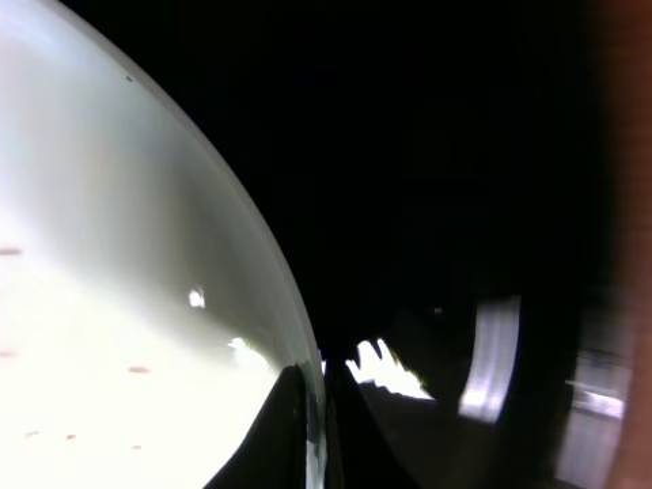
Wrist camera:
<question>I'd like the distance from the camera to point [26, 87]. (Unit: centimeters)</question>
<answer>Estimated at 8.7 centimeters.</answer>
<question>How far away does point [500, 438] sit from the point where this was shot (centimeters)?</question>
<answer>Its depth is about 11.1 centimeters.</answer>
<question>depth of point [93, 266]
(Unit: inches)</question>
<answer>That's 3.9 inches.</answer>
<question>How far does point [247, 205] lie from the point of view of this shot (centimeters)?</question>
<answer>That's 9.4 centimeters.</answer>
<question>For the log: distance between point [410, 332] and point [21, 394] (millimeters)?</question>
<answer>Roughly 99 millimeters.</answer>
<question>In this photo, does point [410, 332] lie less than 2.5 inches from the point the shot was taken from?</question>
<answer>No</answer>
